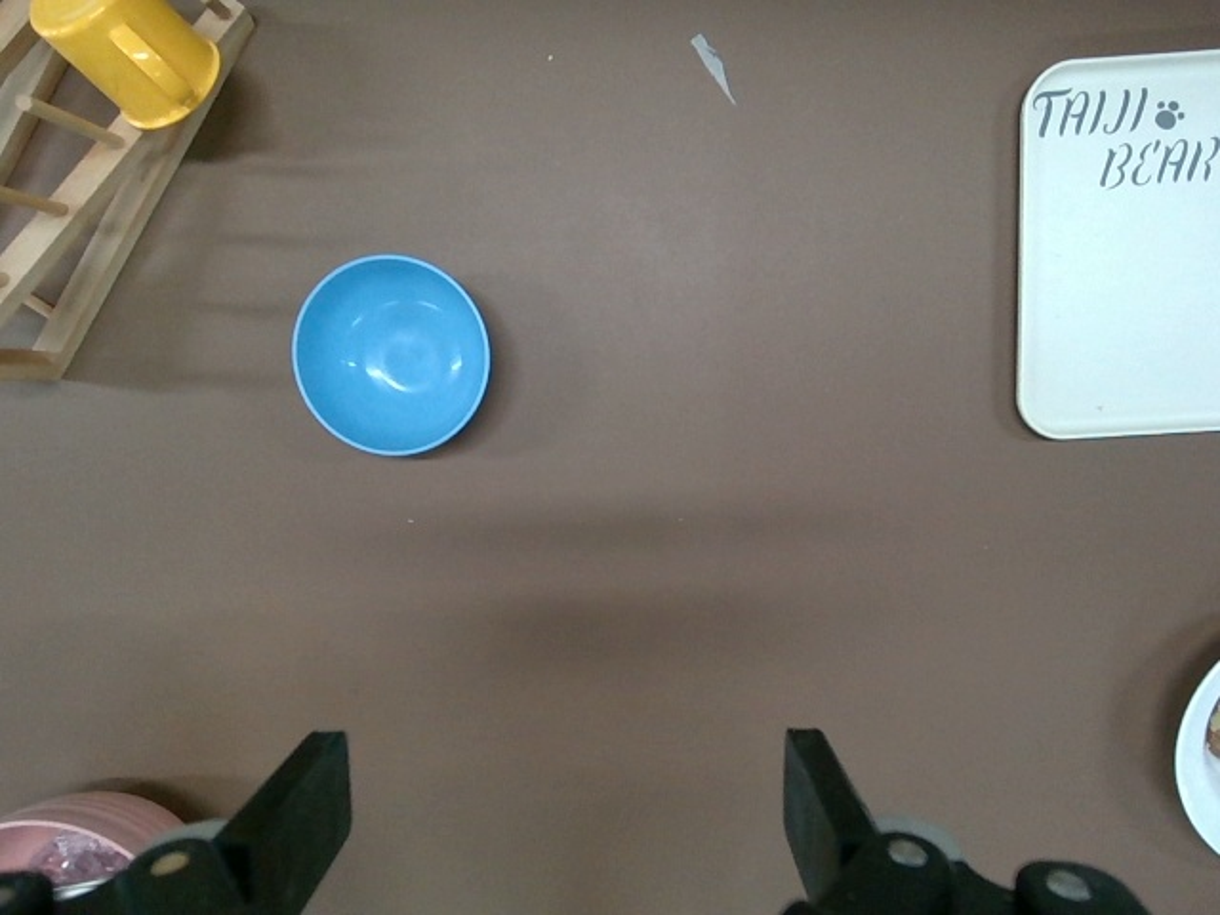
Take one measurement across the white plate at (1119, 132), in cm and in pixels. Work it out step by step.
Actual span ≈ 26.5 cm
Edge pixels: (1118, 58), (1118, 433)
Span in the image = 433 - 58 = 375 px
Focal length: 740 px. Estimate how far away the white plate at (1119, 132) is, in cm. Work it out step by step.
Depth = focal length * actual span / span in the image = 740 * 26.5 / 375 = 52.3 cm
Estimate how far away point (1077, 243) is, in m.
0.532
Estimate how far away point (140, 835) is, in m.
0.538
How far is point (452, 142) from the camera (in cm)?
53.0
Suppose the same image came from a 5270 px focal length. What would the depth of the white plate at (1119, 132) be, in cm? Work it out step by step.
Depth = focal length * actual span / span in the image = 5270 * 26.5 / 375 = 372.4 cm
